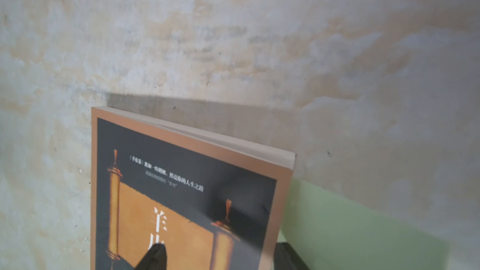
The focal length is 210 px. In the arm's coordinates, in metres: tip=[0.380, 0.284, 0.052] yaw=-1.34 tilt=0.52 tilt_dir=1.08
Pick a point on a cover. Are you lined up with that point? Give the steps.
Cover: at (183, 204)
Going straight down, the gripper lands at: (237, 231)
Offset right in the picture ≈ -0.033 m
Offset up in the picture ≈ 0.006 m
Picture right, in the arm's axes = (cos(yaw), sin(yaw)) = (cos(-1.34), sin(-1.34)) = (0.229, -0.973)
Picture up, in the arm's axes = (-sin(yaw), cos(yaw)) = (0.973, 0.229)
Move = offset right × picture right + offset up × picture up = -0.033 × (0.229, -0.973) + 0.006 × (0.973, 0.229) = (-0.002, 0.033) m
Goal = tip + move = (0.380, 0.284) + (-0.002, 0.033) = (0.378, 0.317) m
Distance to move = √((-0.002)² + 0.033²) = 0.033 m
Lined up (within 0.02 m)? 0.033 ≥ 0.02, so no
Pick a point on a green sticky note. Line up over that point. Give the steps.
Green sticky note: at (358, 236)
Going straight down, the gripper lands at: (237, 231)
Offset right in the picture ≈ 0.058 m
Offset up in the picture ≈ -0.004 m
Picture right, in the arm's axes = (cos(yaw), sin(yaw)) = (cos(-1.34), sin(-1.34)) = (0.229, -0.973)
Picture up, in the arm's axes = (-sin(yaw), cos(yaw)) = (0.973, 0.229)
Move = offset right × picture right + offset up × picture up = 0.058 × (0.229, -0.973) + (-0.004) × (0.973, 0.229) = (0.009, -0.057) m
Goal = tip + move = (0.380, 0.284) + (0.009, -0.057) = (0.389, 0.227) m
Distance to move = √(0.009² + (-0.057)²) = 0.058 m
Already lined up (within 0.02 m)? 0.058 ≥ 0.02, so no
